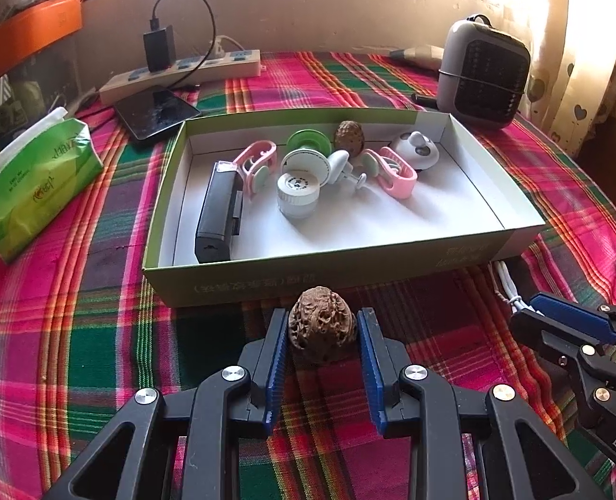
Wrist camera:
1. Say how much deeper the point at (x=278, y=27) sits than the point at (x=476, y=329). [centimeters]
29.3 cm
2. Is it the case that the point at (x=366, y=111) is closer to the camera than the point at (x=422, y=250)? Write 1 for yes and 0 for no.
0
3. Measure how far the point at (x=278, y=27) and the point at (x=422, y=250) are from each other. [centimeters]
52.9 cm
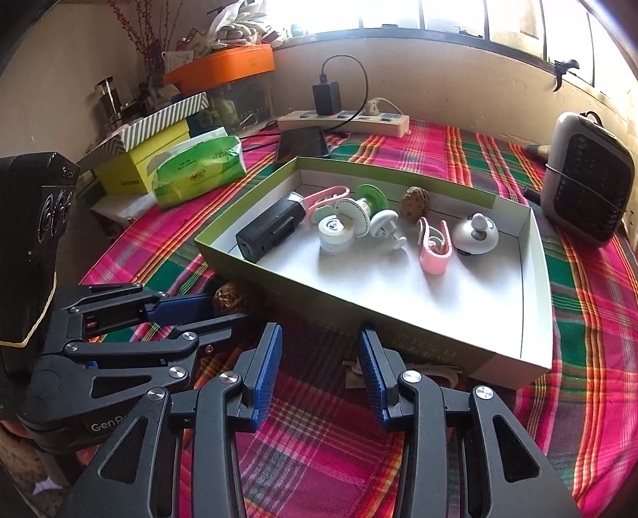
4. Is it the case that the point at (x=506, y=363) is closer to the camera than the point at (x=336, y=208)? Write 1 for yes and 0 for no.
1
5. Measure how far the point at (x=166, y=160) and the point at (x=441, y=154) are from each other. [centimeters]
38.6 cm
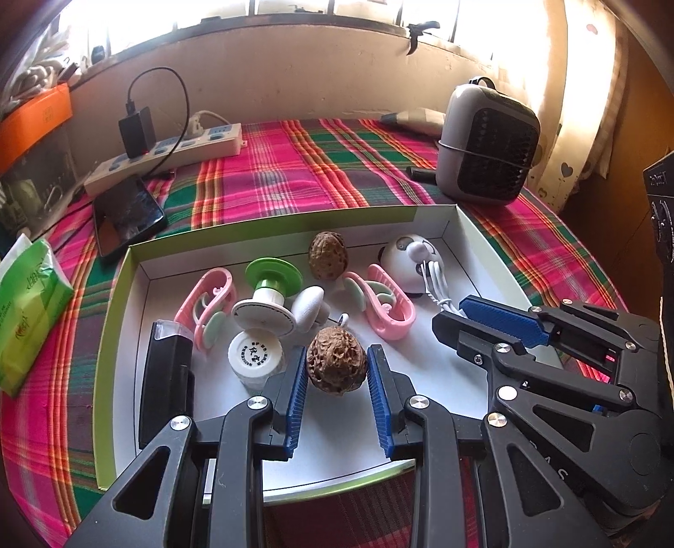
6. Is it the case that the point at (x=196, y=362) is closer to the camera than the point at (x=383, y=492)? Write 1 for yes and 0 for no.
0
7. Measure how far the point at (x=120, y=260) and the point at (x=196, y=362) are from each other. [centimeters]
13.3 cm
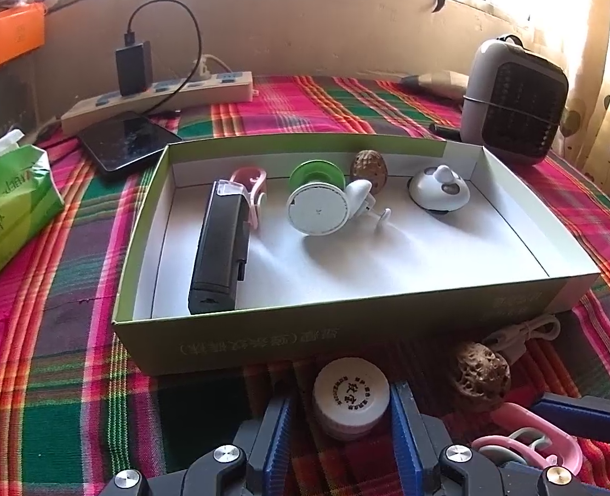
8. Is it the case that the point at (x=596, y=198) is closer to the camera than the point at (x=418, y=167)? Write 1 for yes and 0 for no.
0
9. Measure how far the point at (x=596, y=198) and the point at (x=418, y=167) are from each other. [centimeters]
29.0 cm
